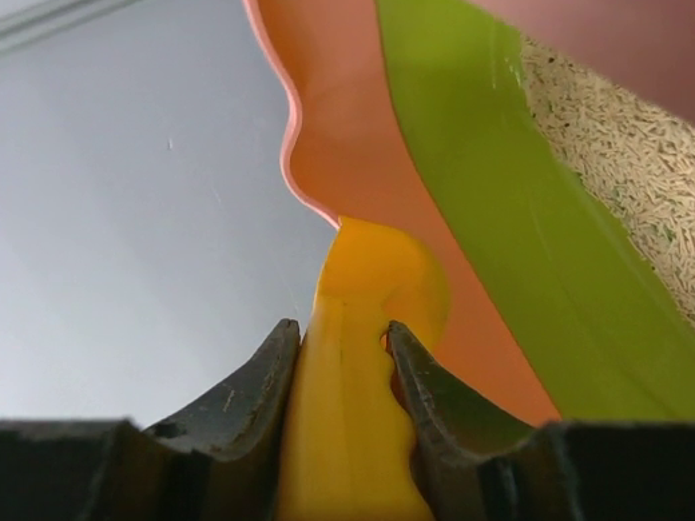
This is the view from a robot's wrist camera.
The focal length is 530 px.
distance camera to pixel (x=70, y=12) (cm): 65.5
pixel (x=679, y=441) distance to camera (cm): 3.3
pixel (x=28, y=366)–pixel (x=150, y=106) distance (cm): 42.2
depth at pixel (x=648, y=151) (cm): 22.8
